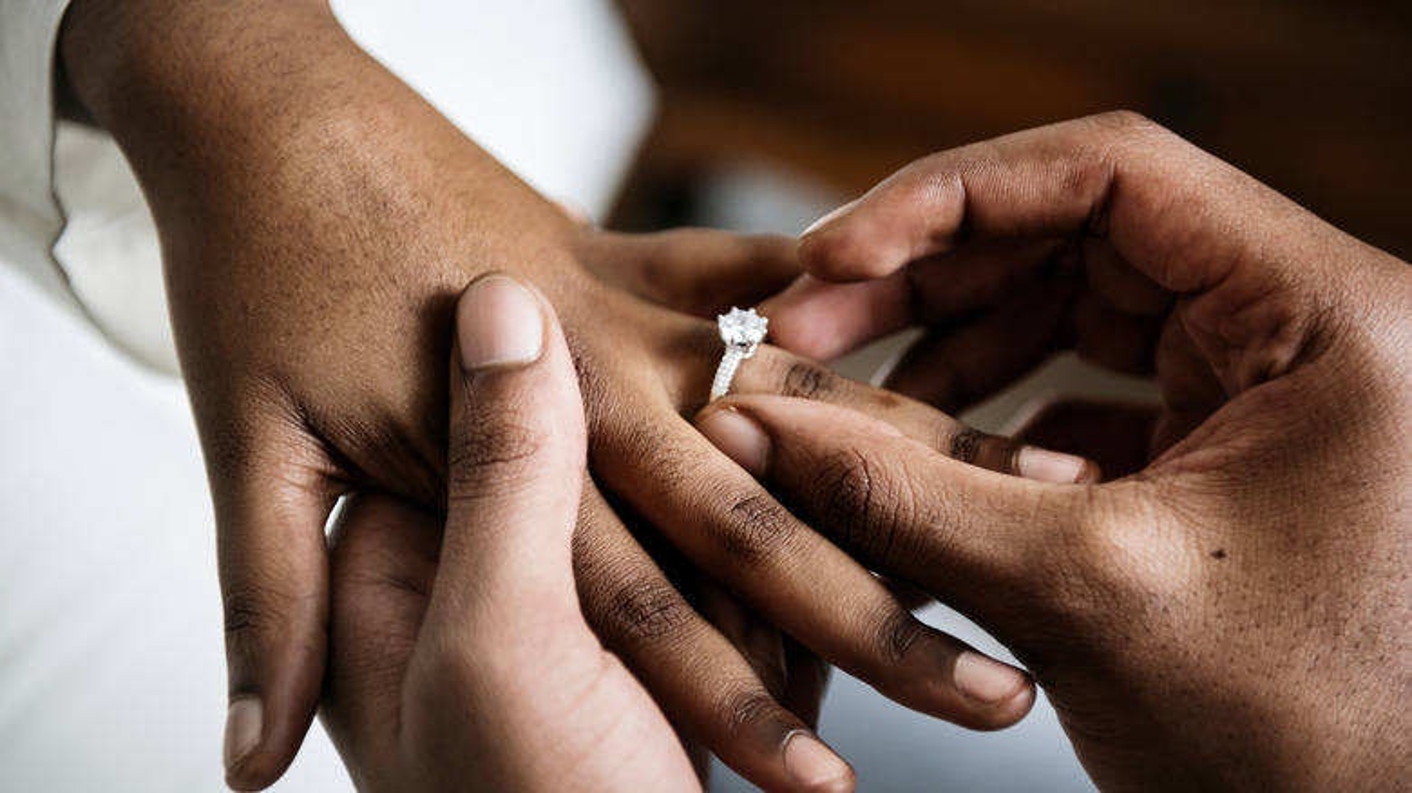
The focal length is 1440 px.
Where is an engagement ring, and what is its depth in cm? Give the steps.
Location: (737, 344)
Opposite edges: (714, 401), (752, 308)
Size in the image = sqrt((752 - 714)**2 + (401 - 308)**2) = 100 px
Actual size ~ 1.6 cm
Depth = focal length * actual size / size in the image = 1440 * 1.6 / 100 = 23.0 cm
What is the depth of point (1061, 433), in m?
0.289
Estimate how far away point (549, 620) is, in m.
0.181
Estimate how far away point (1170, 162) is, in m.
0.220
